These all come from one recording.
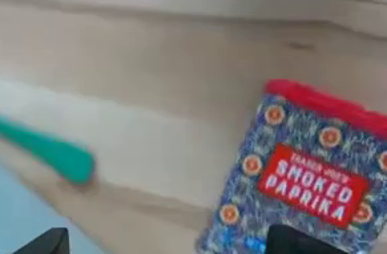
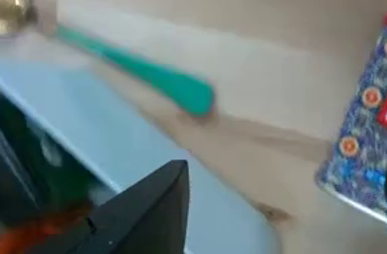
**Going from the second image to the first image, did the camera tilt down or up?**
up

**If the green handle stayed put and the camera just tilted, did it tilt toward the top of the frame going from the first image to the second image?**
no

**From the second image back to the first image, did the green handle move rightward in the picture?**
no

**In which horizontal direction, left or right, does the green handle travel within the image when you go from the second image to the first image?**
left

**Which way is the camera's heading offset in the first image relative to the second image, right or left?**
right

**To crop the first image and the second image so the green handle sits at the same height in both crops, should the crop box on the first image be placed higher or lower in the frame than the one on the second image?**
lower

